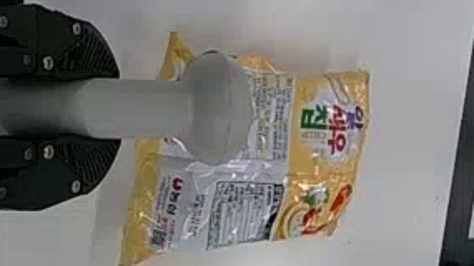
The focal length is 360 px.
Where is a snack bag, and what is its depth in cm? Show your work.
Location: (275, 195)
Edge pixels: (236, 243), (263, 58)
Size in pixels = sqrt((263 - 236)^2 + (243 - 58)^2) = 187 px
True size ≈ 15.6 cm
Distance = focal length * true size / size in pixels = 360 * 15.6 / 187 = 30.0 cm
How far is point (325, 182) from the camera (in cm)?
33.0
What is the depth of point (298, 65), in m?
0.388
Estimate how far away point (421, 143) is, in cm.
51.0
